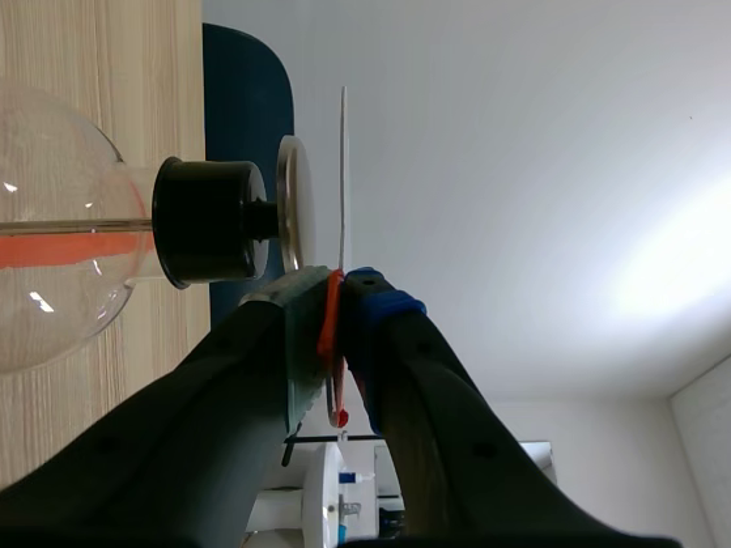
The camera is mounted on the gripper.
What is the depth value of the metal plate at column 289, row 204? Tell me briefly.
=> Depth: 13.7 cm.
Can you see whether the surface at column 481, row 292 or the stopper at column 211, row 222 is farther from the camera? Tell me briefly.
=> I think the surface at column 481, row 292.
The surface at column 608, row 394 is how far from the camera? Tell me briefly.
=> I'd say 257.9 cm.
